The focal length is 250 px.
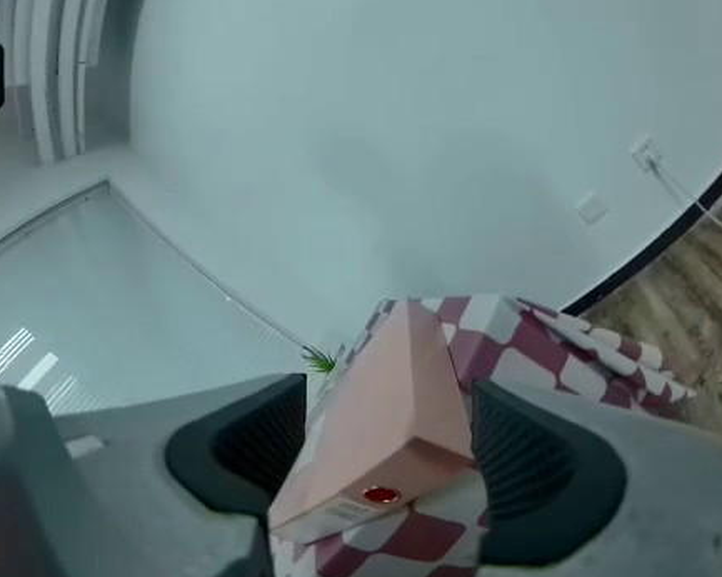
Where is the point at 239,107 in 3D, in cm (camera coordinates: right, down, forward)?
(-51.2, -71.0, 81.7)

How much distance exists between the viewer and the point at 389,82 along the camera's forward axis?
23.78 inches

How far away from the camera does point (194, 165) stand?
1.07 meters

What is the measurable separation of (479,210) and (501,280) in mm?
313

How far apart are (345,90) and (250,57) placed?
42.6 centimetres

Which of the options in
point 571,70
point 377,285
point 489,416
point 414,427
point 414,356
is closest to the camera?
point 489,416

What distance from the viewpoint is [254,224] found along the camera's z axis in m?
1.16

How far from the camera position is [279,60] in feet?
2.15

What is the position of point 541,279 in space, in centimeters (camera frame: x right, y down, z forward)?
(69.7, -2.0, 83.6)

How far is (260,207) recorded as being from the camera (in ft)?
3.55

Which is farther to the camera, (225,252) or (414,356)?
(225,252)

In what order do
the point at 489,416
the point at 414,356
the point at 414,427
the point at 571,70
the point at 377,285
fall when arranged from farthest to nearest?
1. the point at 377,285
2. the point at 571,70
3. the point at 414,356
4. the point at 414,427
5. the point at 489,416

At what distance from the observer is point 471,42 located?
45.3 centimetres

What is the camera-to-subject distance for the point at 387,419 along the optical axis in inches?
6.74

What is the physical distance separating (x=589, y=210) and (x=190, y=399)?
101.6 centimetres

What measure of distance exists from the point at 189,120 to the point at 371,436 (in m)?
1.44

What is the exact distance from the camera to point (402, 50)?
0.53 metres

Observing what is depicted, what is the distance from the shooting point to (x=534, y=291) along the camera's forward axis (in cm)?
87.6

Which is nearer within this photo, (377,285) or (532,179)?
(532,179)

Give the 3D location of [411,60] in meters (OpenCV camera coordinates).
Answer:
(0.133, -0.655, 0.542)

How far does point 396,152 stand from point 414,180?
0.373ft

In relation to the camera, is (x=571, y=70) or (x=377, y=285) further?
(x=377, y=285)

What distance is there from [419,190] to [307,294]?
0.79 metres
